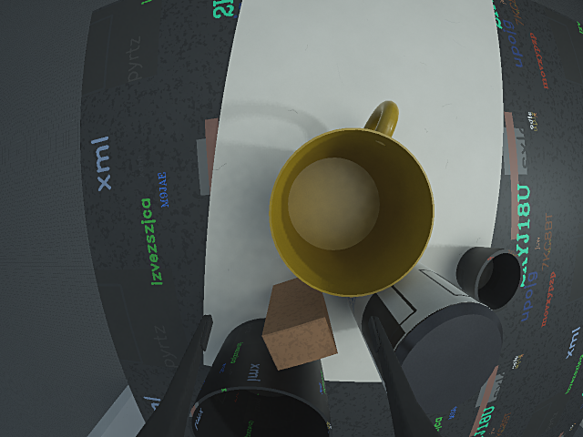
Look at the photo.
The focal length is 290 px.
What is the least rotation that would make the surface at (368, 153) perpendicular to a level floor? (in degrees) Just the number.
5

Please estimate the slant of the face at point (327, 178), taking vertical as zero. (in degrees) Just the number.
90

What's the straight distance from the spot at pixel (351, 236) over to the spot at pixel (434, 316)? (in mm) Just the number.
114

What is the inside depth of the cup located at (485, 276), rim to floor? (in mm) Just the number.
35

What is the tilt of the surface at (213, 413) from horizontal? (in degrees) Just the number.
89

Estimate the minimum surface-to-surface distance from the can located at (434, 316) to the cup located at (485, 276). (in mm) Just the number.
32

